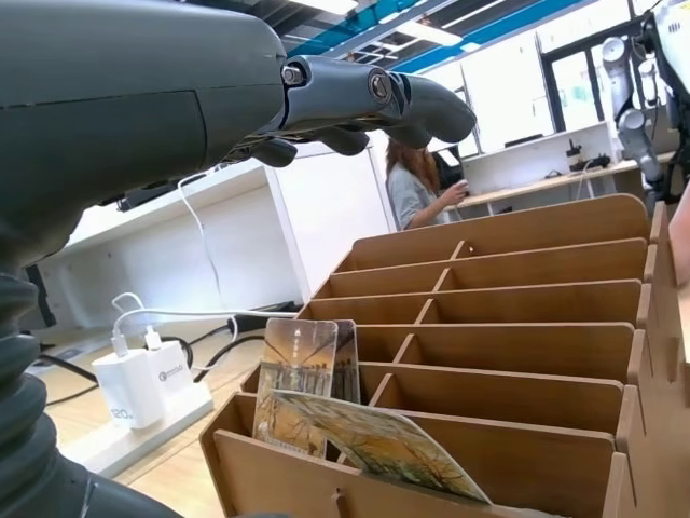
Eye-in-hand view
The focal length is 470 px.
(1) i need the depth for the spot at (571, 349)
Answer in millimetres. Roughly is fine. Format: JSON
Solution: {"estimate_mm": 192}
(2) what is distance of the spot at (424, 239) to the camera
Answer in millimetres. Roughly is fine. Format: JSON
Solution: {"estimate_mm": 303}
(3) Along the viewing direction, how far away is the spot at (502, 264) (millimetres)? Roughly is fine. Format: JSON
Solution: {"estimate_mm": 248}
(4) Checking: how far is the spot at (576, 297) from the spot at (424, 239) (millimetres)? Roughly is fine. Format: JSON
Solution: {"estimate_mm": 113}
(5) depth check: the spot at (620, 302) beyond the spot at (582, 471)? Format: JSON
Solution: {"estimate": true}
